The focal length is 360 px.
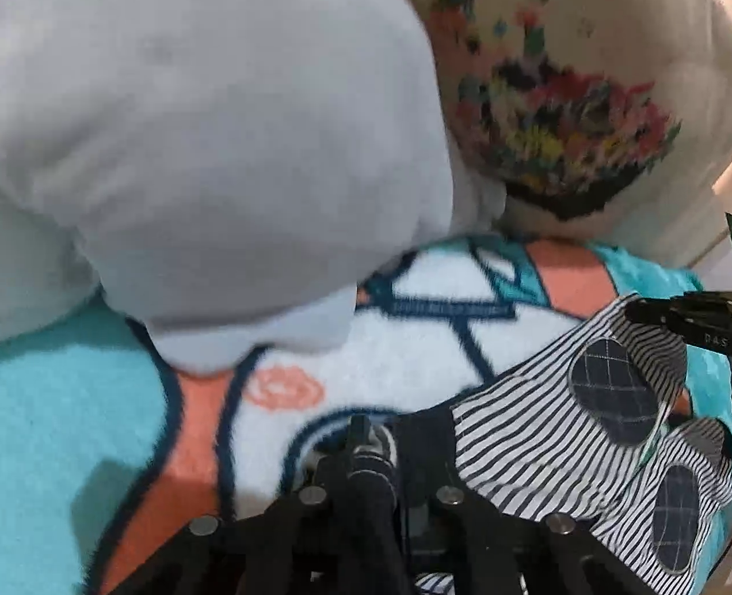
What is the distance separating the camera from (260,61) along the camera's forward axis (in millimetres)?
80

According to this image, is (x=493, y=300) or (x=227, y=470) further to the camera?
(x=493, y=300)

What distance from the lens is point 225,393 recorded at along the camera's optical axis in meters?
0.146

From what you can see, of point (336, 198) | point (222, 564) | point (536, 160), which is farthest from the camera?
point (536, 160)

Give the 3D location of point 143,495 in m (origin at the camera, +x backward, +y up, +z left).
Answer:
(-0.105, -0.077, 0.092)

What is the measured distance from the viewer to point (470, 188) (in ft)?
0.729

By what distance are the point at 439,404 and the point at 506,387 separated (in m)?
0.044

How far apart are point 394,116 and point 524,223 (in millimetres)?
204

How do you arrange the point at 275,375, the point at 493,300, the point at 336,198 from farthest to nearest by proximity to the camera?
the point at 493,300
the point at 275,375
the point at 336,198

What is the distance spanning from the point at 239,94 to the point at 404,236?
4.60 inches

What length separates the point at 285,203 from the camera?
0.113m

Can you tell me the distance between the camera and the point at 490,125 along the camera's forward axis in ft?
0.574

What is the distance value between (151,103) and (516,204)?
0.258 metres

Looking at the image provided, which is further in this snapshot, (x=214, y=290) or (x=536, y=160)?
(x=536, y=160)

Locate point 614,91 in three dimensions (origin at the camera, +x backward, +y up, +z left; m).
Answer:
(-0.130, 0.116, -0.130)

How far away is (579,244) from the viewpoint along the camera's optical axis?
0.333 metres

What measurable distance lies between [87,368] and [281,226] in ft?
0.387

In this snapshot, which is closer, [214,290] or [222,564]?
[222,564]

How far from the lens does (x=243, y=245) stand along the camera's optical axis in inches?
4.69

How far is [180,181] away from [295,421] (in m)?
0.110

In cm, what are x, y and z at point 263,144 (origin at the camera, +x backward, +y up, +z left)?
(-9.4, 4.5, 3.0)

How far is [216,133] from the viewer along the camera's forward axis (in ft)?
0.278

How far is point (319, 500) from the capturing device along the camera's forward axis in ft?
0.246
